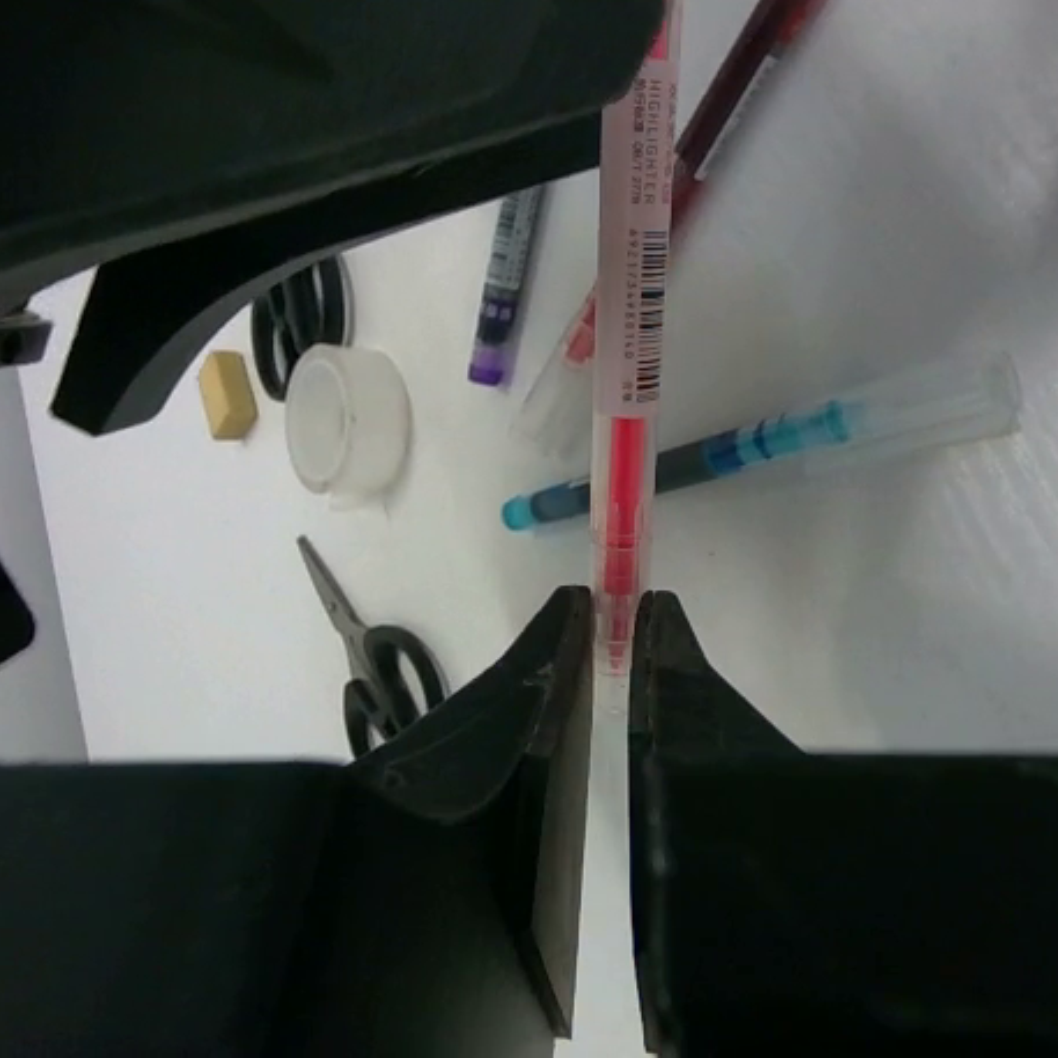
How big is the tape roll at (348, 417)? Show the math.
Physical size ~ 5.0 cm
Edge pixels: (348, 348), (348, 501)
Size in the image = 501 - 348 = 153 px
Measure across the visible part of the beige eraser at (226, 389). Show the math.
Physical size ~ 3.7 cm
Edge pixels: (218, 352), (237, 440)
Size in the image = sqrt((237 - 218)**2 + (440 - 352)**2) = 90 px
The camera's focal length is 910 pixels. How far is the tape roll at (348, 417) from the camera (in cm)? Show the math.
Depth = focal length * physical size / size in the image = 910 * 5.0 / 153 = 29.7 cm
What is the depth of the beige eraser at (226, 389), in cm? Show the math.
Depth = focal length * physical size / size in the image = 910 * 3.7 / 90 = 37.4 cm
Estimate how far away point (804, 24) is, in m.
0.185
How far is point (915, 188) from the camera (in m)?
0.170
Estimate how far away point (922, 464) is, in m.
0.171
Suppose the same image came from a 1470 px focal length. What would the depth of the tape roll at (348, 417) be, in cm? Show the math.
Depth = focal length * physical size / size in the image = 1470 * 5.0 / 153 = 48.0 cm
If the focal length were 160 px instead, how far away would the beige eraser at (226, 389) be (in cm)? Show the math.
Depth = focal length * physical size / size in the image = 160 * 3.7 / 90 = 6.6 cm
